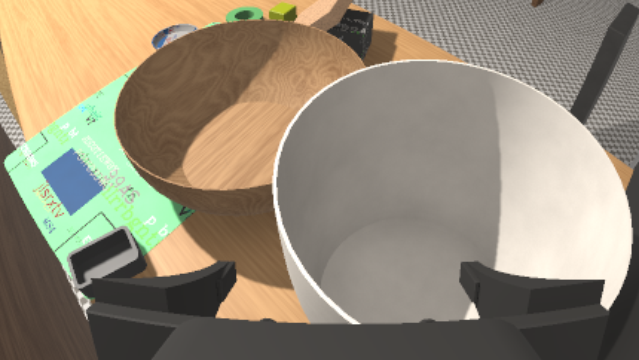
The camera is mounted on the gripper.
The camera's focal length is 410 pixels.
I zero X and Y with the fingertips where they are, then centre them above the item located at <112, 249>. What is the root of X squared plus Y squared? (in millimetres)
234 mm
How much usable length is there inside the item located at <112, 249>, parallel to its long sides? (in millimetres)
64 mm
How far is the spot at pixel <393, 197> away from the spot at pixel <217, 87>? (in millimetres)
264 mm
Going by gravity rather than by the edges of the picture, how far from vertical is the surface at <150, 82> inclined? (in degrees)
12°
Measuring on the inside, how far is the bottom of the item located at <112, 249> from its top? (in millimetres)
19 mm
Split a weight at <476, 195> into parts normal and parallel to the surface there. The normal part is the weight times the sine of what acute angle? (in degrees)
11°
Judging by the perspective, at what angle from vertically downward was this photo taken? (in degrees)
38°
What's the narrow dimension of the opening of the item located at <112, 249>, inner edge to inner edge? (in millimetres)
36 mm
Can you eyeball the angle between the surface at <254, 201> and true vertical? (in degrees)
9°
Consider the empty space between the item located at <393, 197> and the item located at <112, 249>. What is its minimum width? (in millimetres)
156 mm
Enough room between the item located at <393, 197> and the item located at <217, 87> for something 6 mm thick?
Yes
